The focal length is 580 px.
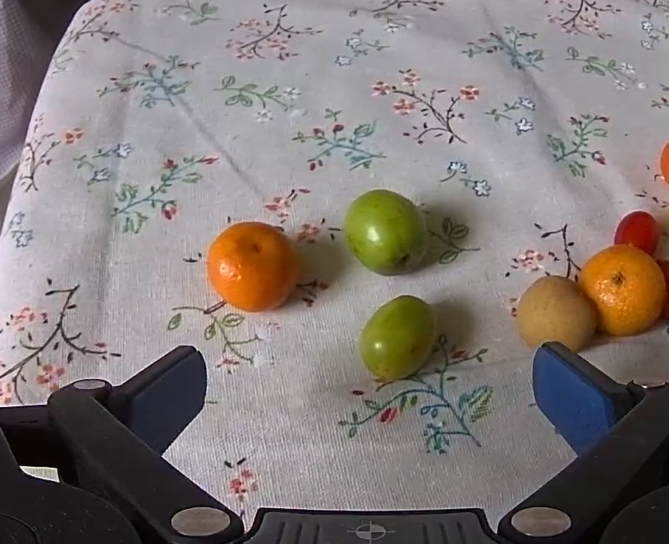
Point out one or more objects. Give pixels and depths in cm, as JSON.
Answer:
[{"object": "rounder green fruit", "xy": [385, 232], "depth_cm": 20.9}, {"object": "small green fruit", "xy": [397, 337], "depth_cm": 19.0}, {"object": "bench", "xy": [294, 49], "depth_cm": 31.3}]

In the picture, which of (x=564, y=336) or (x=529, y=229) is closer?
(x=564, y=336)

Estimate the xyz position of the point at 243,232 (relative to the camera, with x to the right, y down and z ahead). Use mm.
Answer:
(-32, -14, 206)

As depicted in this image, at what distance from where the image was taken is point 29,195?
0.25 meters

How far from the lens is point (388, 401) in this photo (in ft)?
0.64

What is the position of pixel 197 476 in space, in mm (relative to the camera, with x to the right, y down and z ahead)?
(-45, 68, 179)

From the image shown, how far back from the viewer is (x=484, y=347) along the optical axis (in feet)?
0.68

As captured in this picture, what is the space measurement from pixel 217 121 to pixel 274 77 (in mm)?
44

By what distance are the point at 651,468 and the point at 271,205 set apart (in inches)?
7.78

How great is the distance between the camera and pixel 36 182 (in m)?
0.25

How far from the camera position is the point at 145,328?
0.695 ft

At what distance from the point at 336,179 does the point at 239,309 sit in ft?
0.25

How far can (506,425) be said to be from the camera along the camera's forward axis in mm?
190

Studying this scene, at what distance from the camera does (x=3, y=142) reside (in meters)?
0.47

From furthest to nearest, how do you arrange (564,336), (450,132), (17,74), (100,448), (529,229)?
(17,74), (450,132), (529,229), (564,336), (100,448)

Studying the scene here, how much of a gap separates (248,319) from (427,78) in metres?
0.17

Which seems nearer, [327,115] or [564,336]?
[564,336]

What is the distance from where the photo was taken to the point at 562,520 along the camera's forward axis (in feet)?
0.21
